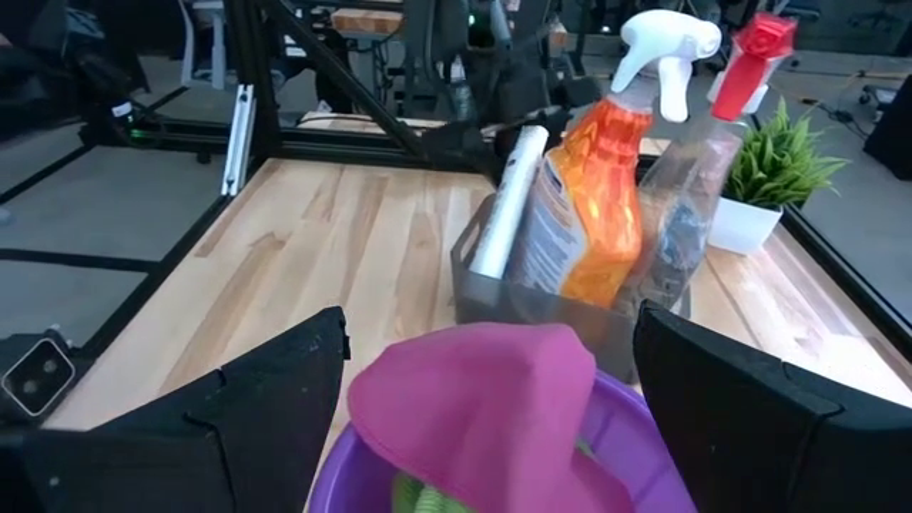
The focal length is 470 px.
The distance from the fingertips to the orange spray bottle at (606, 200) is 255 millimeters.
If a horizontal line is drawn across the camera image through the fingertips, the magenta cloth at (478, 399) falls below it.
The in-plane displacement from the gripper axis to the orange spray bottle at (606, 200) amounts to 100 millimeters right and 25 millimeters down.
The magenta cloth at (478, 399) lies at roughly 196 millimeters from the camera.
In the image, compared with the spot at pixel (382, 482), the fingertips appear higher.
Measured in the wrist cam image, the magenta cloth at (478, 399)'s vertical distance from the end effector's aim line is 70 millimeters down.
